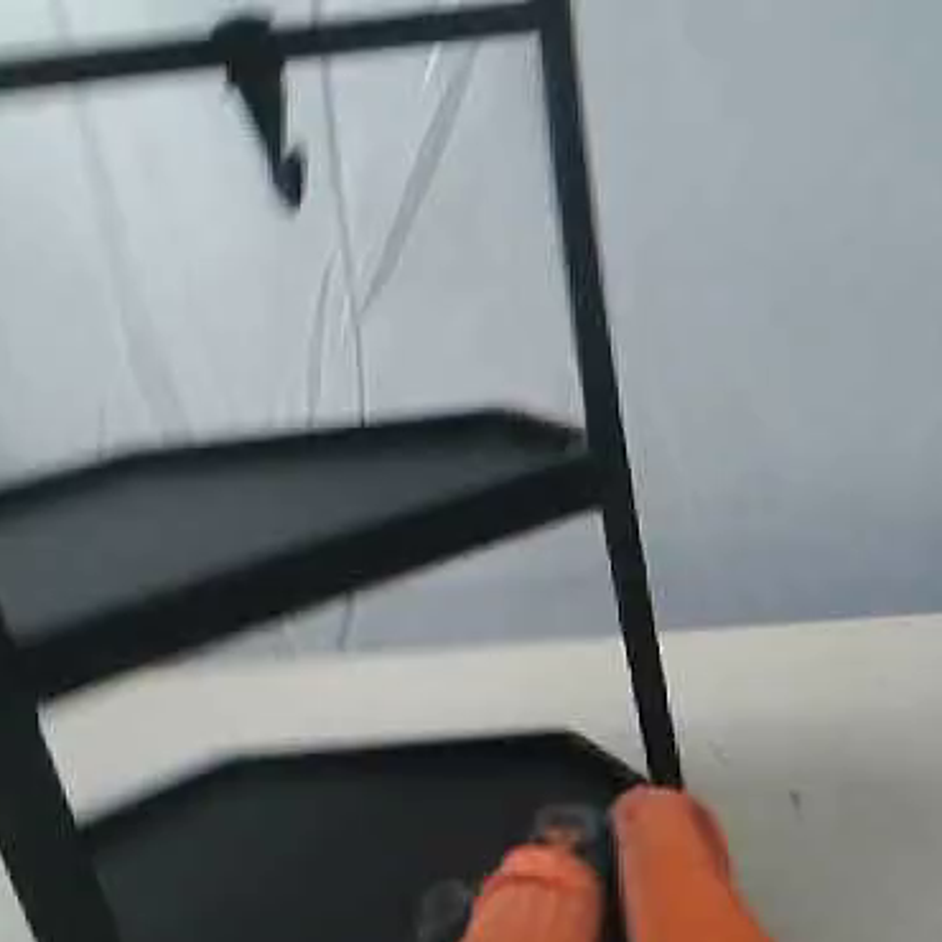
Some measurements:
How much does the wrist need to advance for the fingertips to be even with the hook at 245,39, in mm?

Approximately 280 mm.

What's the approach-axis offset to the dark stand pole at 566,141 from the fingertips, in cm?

Approximately 33.4 cm.

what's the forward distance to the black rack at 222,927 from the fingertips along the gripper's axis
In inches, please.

Approximately 13.2 in.

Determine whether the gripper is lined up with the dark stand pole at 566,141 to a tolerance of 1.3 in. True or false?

False.

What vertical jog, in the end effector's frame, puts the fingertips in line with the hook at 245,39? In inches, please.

3.3 in up.

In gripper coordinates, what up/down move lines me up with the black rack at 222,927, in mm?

252 mm down.

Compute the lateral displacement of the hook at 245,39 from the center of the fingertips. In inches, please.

4.0 in to the left.

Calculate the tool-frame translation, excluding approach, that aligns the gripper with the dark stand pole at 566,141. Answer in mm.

14 mm to the left, 56 mm up.

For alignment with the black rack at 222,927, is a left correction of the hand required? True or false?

True.

